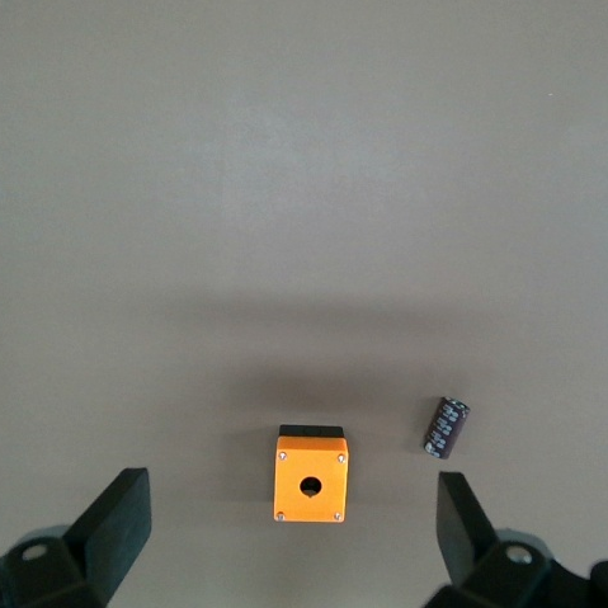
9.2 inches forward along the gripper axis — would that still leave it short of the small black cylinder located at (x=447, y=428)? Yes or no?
Yes

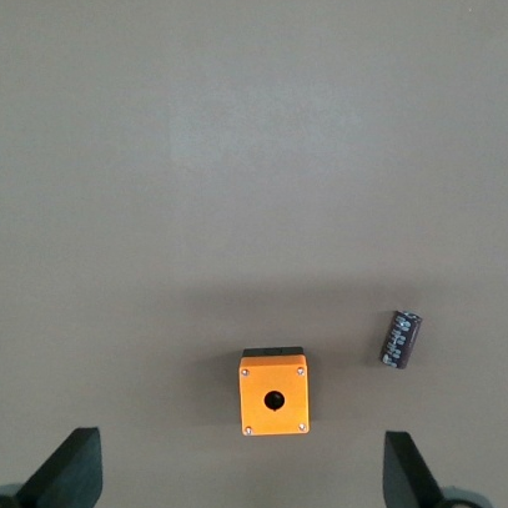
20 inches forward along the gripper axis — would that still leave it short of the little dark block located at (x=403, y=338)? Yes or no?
No

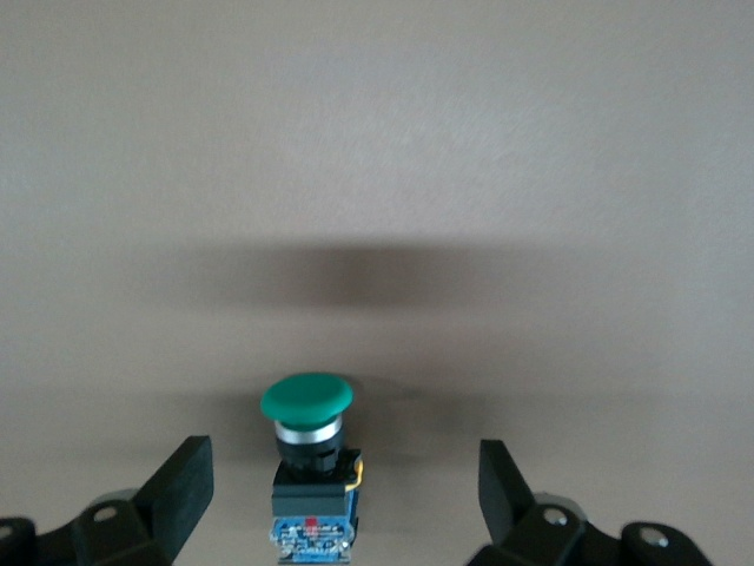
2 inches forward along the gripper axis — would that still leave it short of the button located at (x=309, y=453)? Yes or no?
No

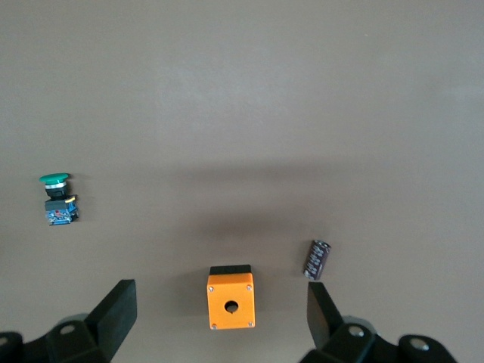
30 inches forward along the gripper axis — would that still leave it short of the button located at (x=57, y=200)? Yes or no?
No

